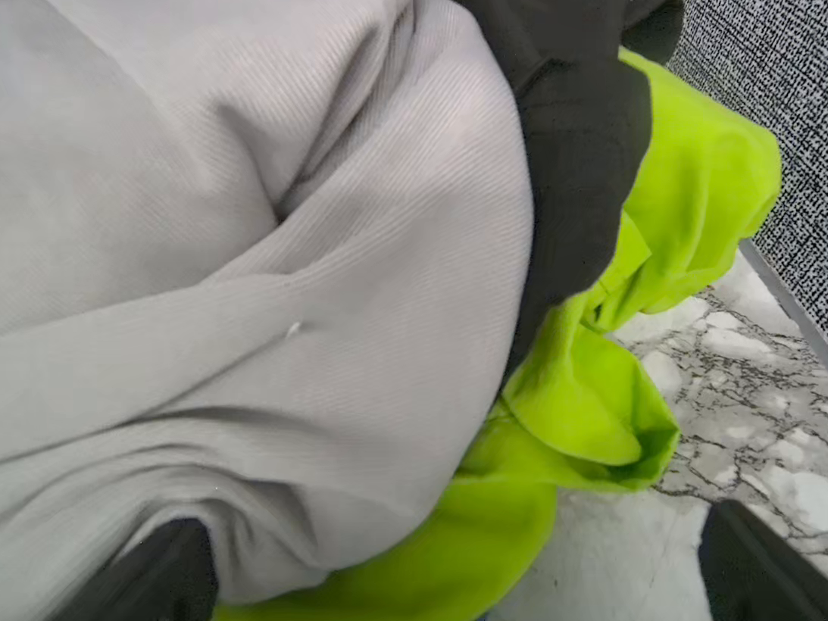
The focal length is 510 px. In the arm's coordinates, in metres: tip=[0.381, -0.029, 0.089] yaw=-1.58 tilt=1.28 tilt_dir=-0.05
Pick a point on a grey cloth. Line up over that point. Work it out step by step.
Grey cloth: at (144, 186)
Where the gripper would land: (442, 591)
Offset right in the picture ≈ -0.057 m
Offset up in the picture ≈ 0.035 m
Picture right, in the arm's axes = (cos(yaw), sin(yaw)) = (cos(-1.58), sin(-1.58)) = (-0.009, -1.000)
Picture up, in the arm's axes = (-sin(yaw), cos(yaw)) = (1.000, -0.009)
Move = offset right × picture right + offset up × picture up = -0.057 × (-0.009, -1.000) + 0.035 × (1.000, -0.009) = (0.036, 0.057) m
Target = tip + move = (0.381, -0.029) + (0.036, 0.057) = (0.417, 0.028) m
Length of the move = √(0.036² + 0.057²) = 0.067 m
Lined up before the move (within 0.02 m)? 0.067 ≥ 0.02, so no
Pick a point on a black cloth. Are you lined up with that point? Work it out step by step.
Black cloth: at (553, 9)
Where the gripper would land: (442, 591)
Offset right in the picture ≈ 0.022 m
Offset up in the picture ≈ 0.111 m
Picture right, in the arm's axes = (cos(yaw), sin(yaw)) = (cos(-1.58), sin(-1.58)) = (-0.009, -1.000)
Picture up, in the arm's axes = (-sin(yaw), cos(yaw)) = (1.000, -0.009)
Move = offset right × picture right + offset up × picture up = 0.022 × (-0.009, -1.000) + 0.111 × (1.000, -0.009) = (0.111, -0.023) m
Target = tip + move = (0.381, -0.029) + (0.111, -0.023) = (0.492, -0.052) m
Length of the move = √(0.111² + (-0.023)²) = 0.113 m
Lined up (within 0.02 m)? 0.113 ≥ 0.02, so no
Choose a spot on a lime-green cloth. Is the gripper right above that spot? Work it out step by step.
Lime-green cloth: at (578, 425)
Where the gripper would land: (442, 591)
Offset right in the picture ≈ 0.036 m
Offset up in the picture ≈ 0.033 m
Picture right, in the arm's axes = (cos(yaw), sin(yaw)) = (cos(-1.58), sin(-1.58)) = (-0.009, -1.000)
Picture up, in the arm's axes = (-sin(yaw), cos(yaw)) = (1.000, -0.009)
Move = offset right × picture right + offset up × picture up = 0.036 × (-0.009, -1.000) + 0.033 × (1.000, -0.009) = (0.033, -0.036) m
Target = tip + move = (0.381, -0.029) + (0.033, -0.036) = (0.414, -0.065) m
Length of the move = √(0.033² + (-0.036)²) = 0.049 m
Lined up (within 0.02 m)? 0.049 ≥ 0.02, so no
